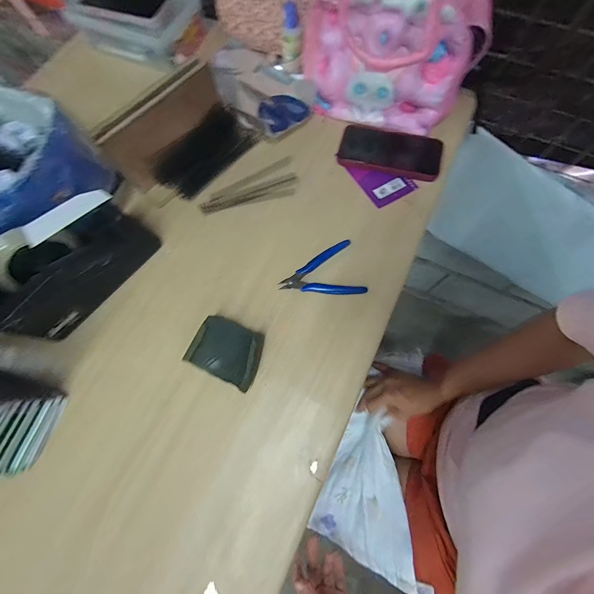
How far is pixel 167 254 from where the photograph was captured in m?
0.433

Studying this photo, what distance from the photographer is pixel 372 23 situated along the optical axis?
1.212 feet

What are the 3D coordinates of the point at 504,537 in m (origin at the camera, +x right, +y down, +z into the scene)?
(0.153, 0.177, 0.206)

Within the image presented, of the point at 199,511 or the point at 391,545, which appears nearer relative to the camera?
the point at 199,511

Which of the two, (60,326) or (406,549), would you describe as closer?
(60,326)

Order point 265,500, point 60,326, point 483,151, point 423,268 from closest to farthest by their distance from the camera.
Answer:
1. point 265,500
2. point 60,326
3. point 483,151
4. point 423,268

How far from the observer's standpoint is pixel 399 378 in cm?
48.2

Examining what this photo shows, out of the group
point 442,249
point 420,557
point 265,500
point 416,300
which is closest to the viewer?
point 265,500

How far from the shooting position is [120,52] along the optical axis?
1.894 feet

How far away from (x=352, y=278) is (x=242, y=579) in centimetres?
38.8

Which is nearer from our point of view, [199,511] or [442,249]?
[199,511]

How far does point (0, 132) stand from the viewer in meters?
0.431

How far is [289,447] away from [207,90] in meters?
0.531

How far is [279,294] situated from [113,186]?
1.037 ft

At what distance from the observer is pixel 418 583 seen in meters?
0.427

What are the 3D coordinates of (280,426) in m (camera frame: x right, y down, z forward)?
(-0.021, 0.166, 0.359)

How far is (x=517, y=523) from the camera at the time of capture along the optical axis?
20.0 centimetres

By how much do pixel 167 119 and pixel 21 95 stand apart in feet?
0.559

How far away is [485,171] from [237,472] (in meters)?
0.711

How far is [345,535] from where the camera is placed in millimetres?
480

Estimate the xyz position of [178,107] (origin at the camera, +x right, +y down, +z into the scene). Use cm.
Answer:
(-17.9, -28.7, 42.3)

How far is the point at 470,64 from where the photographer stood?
0.409 meters

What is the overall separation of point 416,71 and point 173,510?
0.668m
